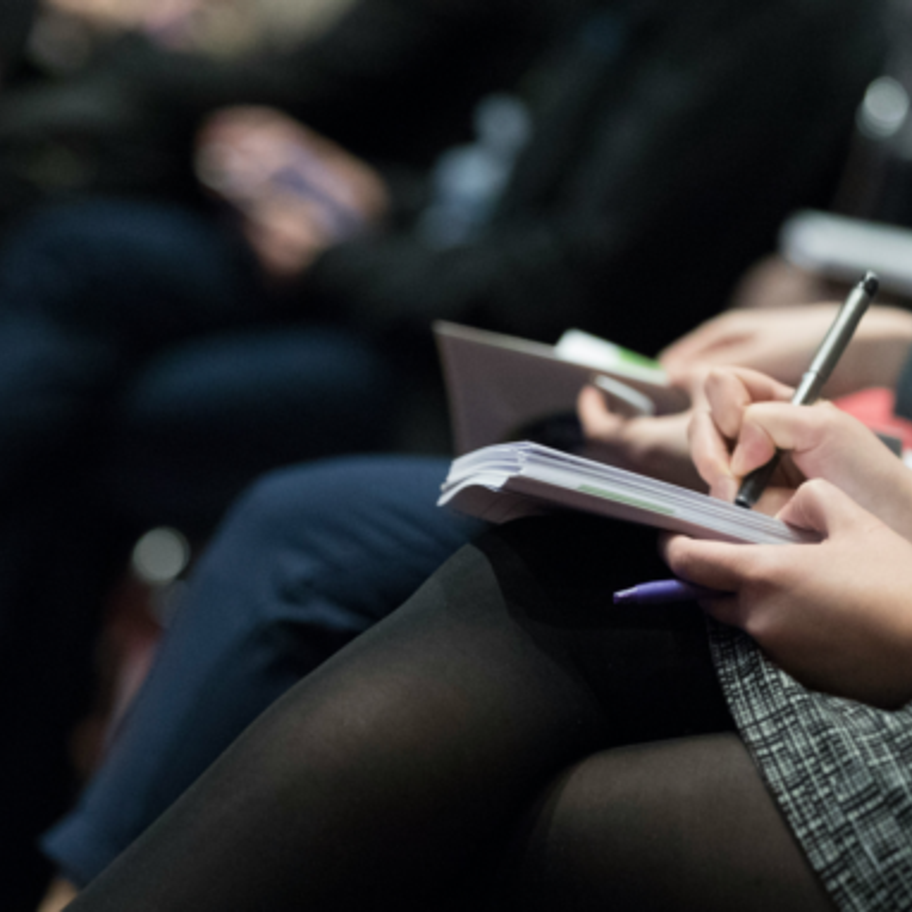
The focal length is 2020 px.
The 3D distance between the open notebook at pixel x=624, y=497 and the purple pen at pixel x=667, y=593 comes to 59 millimetres.
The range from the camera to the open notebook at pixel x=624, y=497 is 841 millimetres.
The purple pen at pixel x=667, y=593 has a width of 9 millimetres.
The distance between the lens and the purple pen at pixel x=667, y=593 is 877 millimetres.
